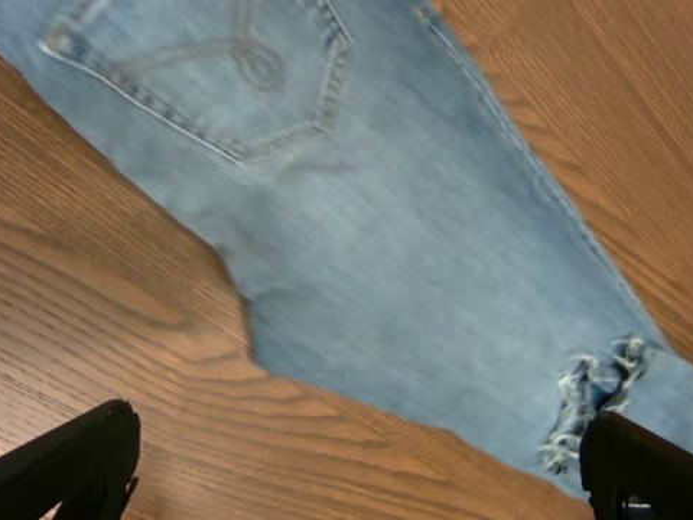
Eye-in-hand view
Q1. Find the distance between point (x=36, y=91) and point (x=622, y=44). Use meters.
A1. 0.440 m

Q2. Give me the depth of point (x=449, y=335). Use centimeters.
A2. 36.7 cm

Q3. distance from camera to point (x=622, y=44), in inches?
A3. 15.5 in

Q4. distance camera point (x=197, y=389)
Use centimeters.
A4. 31.3 cm

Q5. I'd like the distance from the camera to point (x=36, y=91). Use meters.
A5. 0.264 m

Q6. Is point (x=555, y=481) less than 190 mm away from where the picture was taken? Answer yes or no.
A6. No

